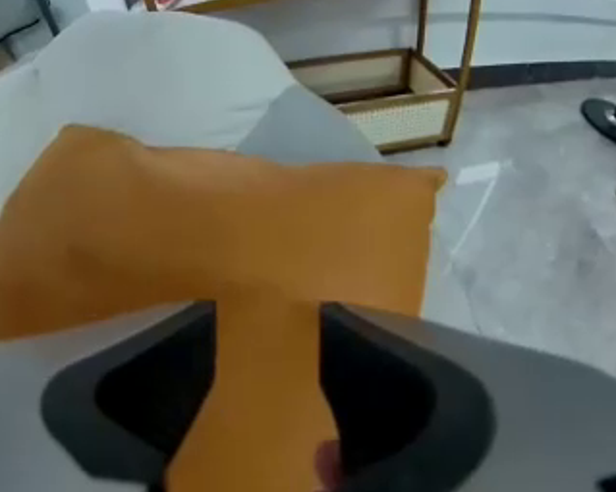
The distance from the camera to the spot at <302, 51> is 72.5 cm.
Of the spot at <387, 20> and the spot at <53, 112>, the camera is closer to the spot at <53, 112>.
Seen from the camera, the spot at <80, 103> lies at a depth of 34.4 cm.
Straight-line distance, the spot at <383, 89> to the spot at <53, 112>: 91.8 cm.
